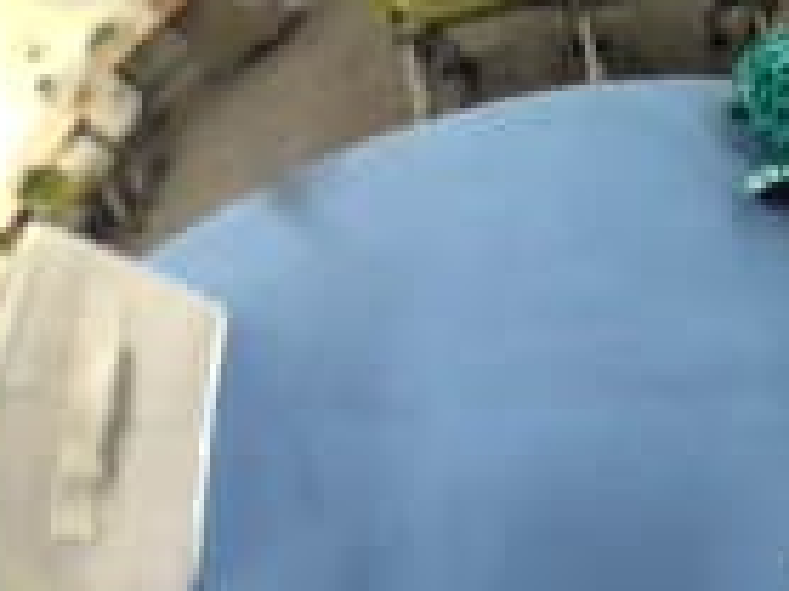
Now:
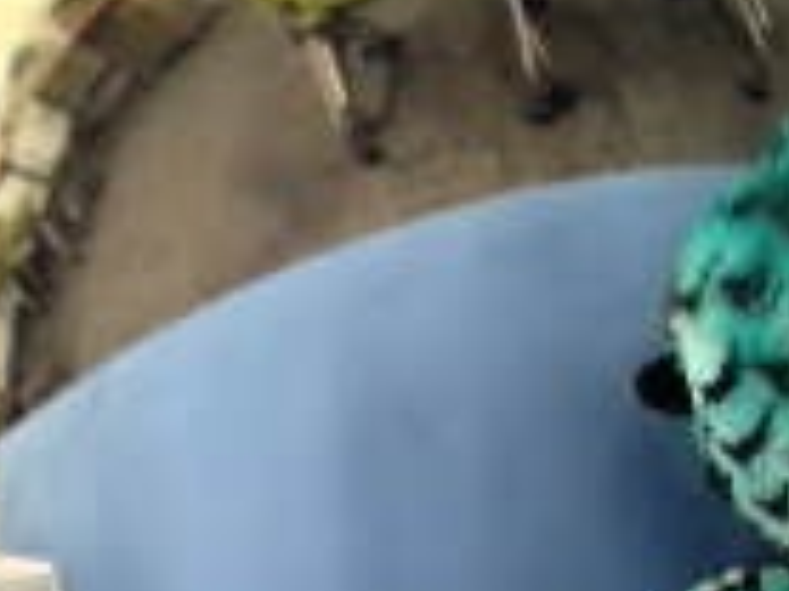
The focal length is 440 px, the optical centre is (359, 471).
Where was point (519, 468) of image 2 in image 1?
[662, 133]
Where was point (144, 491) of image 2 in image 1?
[372, 199]
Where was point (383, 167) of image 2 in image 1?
hidden
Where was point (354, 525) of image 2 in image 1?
[574, 163]
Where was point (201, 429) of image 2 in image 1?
[442, 150]
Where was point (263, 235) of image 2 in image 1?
hidden
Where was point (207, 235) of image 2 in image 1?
hidden
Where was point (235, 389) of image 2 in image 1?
[474, 127]
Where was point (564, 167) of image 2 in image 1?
hidden
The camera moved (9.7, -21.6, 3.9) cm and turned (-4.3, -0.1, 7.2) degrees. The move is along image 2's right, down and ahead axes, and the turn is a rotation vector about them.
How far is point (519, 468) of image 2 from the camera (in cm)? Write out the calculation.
Same point in image 1: (662, 133)
Lens distortion: too large to triangulate
Depth ≈ 11.5 cm
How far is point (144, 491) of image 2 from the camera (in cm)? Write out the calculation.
Same point in image 1: (372, 199)
Lens distortion: too large to triangulate
Depth ≈ 21.7 cm
